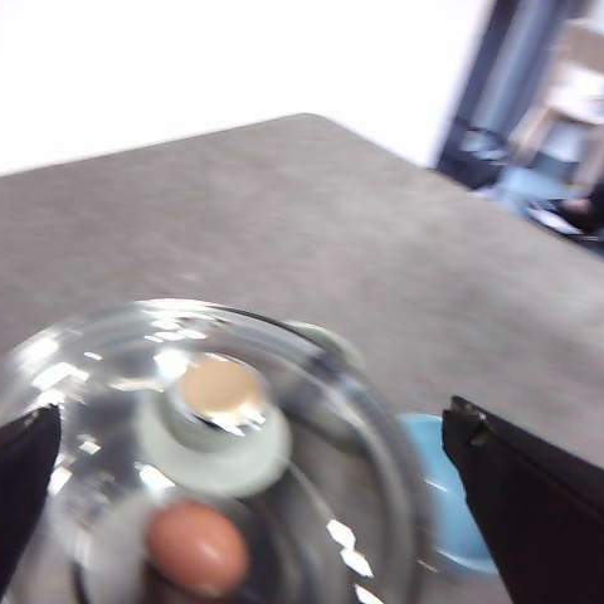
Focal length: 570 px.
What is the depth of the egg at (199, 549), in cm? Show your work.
Physical size ≈ 6.1 cm
Endpoints: (150, 521), (243, 575)
Size in pixels = √((243 − 150)² + (575 − 521)²) = 108 px
Distance from the camera = focal length × physical size / size in pixels = 570 × 6.1 / 108 = 32.2 cm
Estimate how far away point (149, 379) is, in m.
0.376
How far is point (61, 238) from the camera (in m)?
0.654
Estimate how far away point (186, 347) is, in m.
0.381
